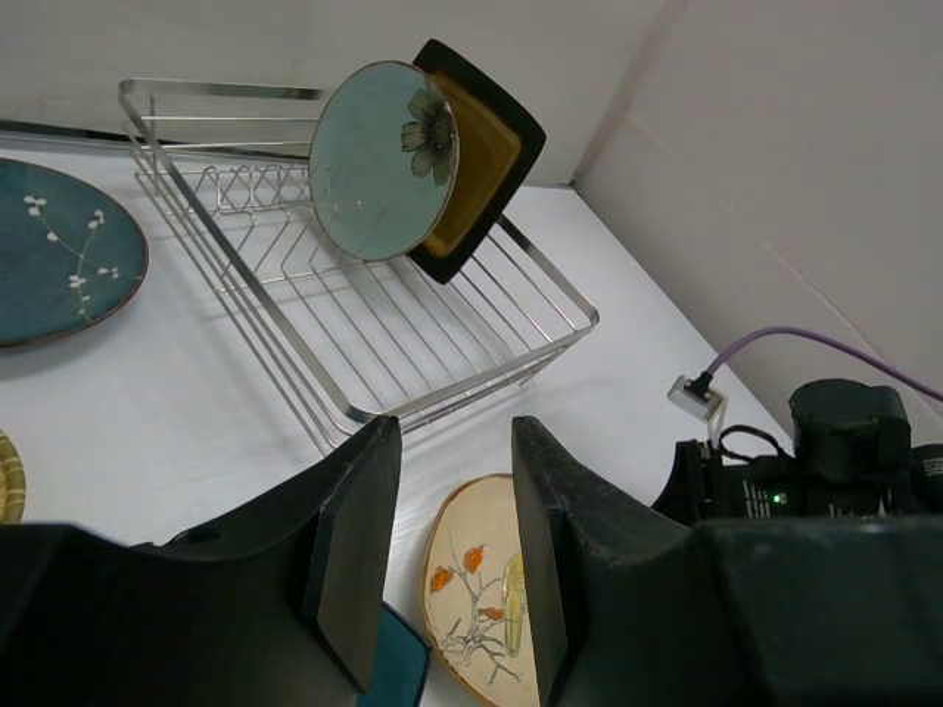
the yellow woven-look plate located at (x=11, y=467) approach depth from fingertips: 8.8 cm.
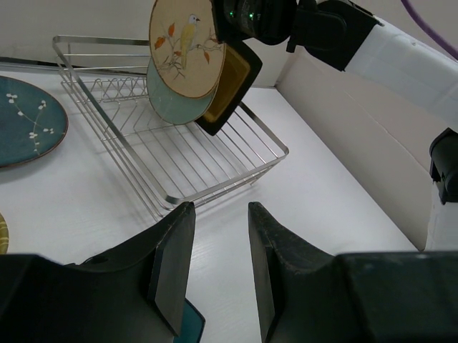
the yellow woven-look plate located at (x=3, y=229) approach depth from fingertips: 8.5 cm.
